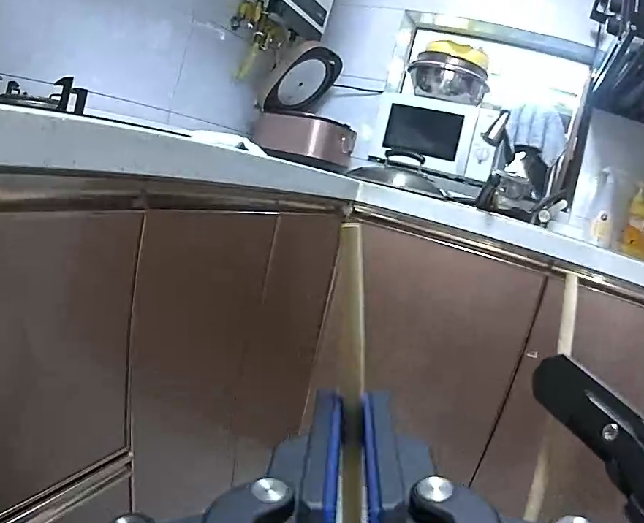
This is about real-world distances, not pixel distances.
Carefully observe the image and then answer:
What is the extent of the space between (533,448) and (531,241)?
0.464 meters

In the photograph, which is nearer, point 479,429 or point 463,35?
point 479,429

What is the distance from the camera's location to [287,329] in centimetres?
87.0

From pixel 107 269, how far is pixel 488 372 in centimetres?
78.3

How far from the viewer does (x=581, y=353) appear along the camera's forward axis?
32.13 inches

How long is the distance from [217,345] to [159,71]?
2.631 feet

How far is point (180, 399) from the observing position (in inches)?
23.21

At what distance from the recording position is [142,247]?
0.456 m

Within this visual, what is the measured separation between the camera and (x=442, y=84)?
4.611 feet

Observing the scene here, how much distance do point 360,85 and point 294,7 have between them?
1.303 ft

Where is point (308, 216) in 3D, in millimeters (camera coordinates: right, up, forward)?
(-24, 82, 820)

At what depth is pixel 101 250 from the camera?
402 millimetres

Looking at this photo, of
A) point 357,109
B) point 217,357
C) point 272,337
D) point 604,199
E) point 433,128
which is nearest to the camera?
point 217,357

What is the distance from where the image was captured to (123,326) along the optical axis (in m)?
0.457

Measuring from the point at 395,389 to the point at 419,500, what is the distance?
955 mm

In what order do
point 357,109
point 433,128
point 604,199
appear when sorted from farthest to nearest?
point 357,109 > point 433,128 > point 604,199

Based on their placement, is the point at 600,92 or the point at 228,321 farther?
the point at 600,92

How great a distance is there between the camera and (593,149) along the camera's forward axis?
48.54 inches

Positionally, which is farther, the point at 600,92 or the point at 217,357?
the point at 600,92

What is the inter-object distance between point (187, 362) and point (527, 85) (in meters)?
1.447

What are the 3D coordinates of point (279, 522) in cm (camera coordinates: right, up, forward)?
(-0.9, -4.9, 7.5)

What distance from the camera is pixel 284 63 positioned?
1.327 metres

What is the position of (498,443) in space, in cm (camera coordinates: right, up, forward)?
(39.5, -40.9, 89.4)
